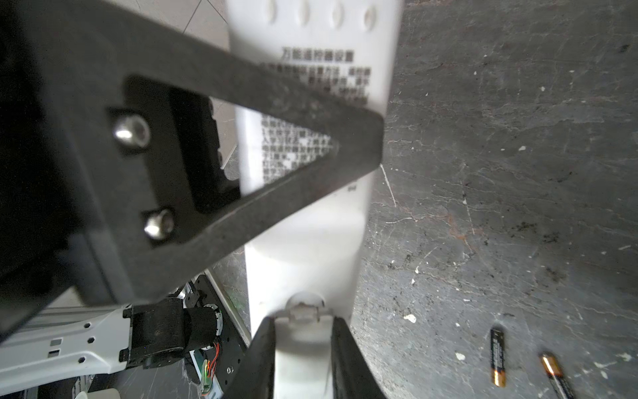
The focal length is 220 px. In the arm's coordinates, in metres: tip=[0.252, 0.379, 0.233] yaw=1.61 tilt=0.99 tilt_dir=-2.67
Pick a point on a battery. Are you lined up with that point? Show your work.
Battery: pixel (497, 335)
Spot straight below the gripper: (302, 327)
Error right in the picture ≈ 0.085 m
Error up in the picture ≈ -0.020 m
Picture right, in the arm's axes = (cos(yaw), sin(yaw)) = (cos(1.61), sin(1.61)) = (-0.039, 0.999)
Picture up, in the arm's axes = (-sin(yaw), cos(yaw)) = (-0.999, -0.039)
Move = error right · picture right + error up · picture up = 0.085 · (-0.039, 0.999) + (-0.020) · (-0.999, -0.039) = (0.017, 0.086) m
New position = tip + move = (0.252, 0.379) + (0.017, 0.086) = (0.269, 0.465) m
Length of the move = √(0.017² + 0.086²) = 0.088 m
Lined up (within 0.02 m)? 0.088 ≥ 0.02, so no
